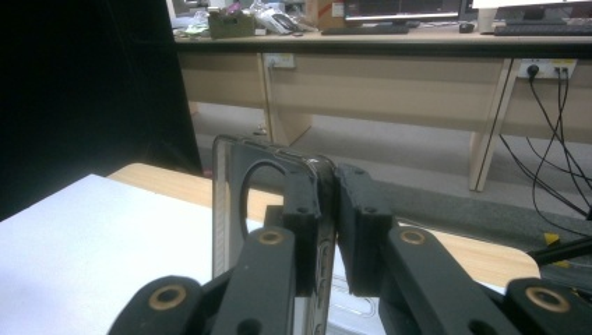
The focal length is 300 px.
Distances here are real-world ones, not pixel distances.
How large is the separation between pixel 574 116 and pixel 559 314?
1.599m

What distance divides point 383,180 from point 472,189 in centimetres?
45.3

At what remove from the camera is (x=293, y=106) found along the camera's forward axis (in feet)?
5.926

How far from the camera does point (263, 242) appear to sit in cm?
7.0

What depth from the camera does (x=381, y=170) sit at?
5.920ft

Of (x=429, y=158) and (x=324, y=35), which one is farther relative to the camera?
(x=429, y=158)

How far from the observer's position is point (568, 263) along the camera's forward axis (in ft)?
3.776

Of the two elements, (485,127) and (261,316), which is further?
(485,127)

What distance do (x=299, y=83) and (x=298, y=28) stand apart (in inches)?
12.15

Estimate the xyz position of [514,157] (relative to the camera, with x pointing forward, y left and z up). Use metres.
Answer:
(1.771, -1.283, 0.065)

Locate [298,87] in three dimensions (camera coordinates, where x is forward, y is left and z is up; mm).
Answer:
(1725, -12, 459)

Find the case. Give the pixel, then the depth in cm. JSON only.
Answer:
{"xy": [231, 203], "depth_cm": 15.5}

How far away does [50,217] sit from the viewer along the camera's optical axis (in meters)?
0.520

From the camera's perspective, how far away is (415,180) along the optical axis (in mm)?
1699

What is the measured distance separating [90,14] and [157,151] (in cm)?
68.3

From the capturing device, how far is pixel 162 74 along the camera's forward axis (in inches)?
55.18

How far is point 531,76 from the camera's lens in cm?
121.0

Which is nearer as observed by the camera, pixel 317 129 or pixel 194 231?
pixel 194 231
